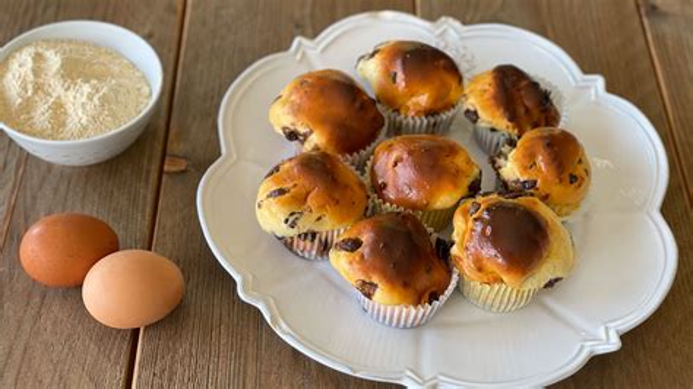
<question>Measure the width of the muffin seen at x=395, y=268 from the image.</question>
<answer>Roughly 2.6 in</answer>
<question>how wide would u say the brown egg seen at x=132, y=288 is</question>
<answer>Roughly 1.7 in</answer>
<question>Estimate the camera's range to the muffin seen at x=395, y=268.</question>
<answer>Roughly 27.3 in</answer>
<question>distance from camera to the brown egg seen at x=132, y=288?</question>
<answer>Roughly 27.4 in</answer>
